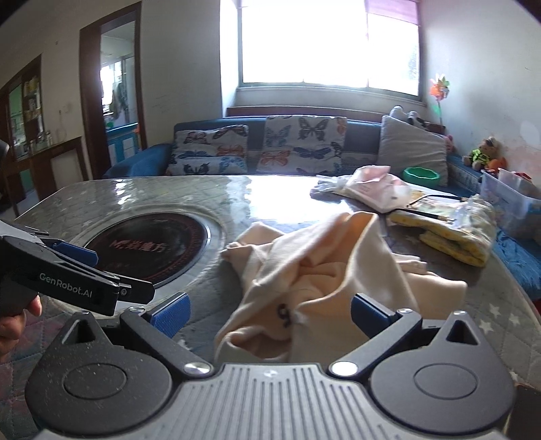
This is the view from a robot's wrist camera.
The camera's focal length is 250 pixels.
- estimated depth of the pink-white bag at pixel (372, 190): 0.44 m
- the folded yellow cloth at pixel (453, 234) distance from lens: 0.30 m
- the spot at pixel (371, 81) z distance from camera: 2.28 m
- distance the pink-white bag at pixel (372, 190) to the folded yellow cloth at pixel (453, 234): 0.18 m
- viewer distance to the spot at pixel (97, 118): 2.18 m
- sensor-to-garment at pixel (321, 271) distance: 0.24 m
